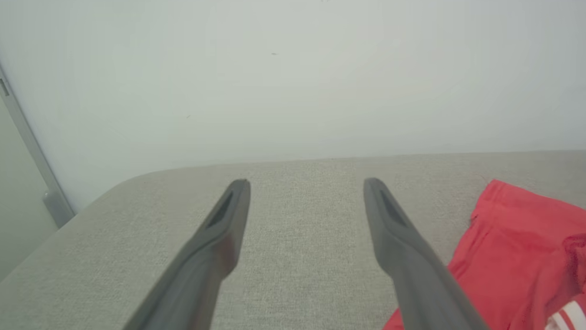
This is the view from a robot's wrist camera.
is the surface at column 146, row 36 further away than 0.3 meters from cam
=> Yes
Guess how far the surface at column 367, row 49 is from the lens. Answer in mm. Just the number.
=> 559
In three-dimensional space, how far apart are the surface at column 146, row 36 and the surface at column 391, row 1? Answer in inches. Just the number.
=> 19.0
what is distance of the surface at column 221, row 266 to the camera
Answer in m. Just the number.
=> 0.079
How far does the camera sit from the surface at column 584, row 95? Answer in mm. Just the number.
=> 546
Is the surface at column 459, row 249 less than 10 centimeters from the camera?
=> No
